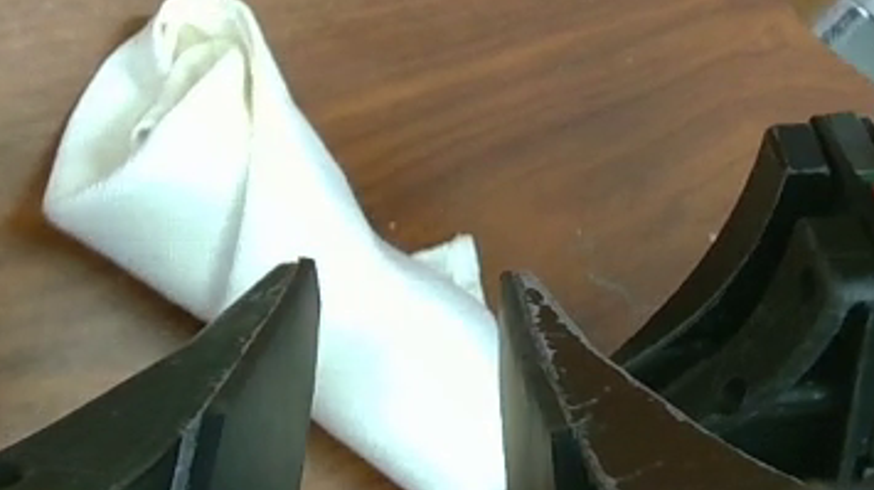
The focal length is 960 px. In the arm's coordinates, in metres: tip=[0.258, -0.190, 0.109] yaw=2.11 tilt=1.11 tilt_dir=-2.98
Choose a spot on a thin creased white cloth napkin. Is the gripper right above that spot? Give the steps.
Thin creased white cloth napkin: pixel (193, 173)
Going straight down, the gripper lands at: (195, 282)
Offset right in the image ≈ -0.004 m
Offset up in the image ≈ 0.024 m
Image right, in the arm's axes = (cos(yaw), sin(yaw)) = (cos(2.11), sin(2.11)) = (-0.513, 0.858)
Image up, in the arm's axes = (-sin(yaw), cos(yaw)) = (-0.858, -0.513)
Move = offset right × image right + offset up × image up = -0.004 × (-0.513, 0.858) + 0.024 × (-0.858, -0.513) = (-0.019, -0.016) m
Goal = tip + move = (0.258, -0.190) + (-0.019, -0.016) = (0.239, -0.206) m
Length of the move = √((-0.019)² + (-0.016)²) = 0.025 m
Lined up (within 0.02 m)? 0.025 ≥ 0.02, so no
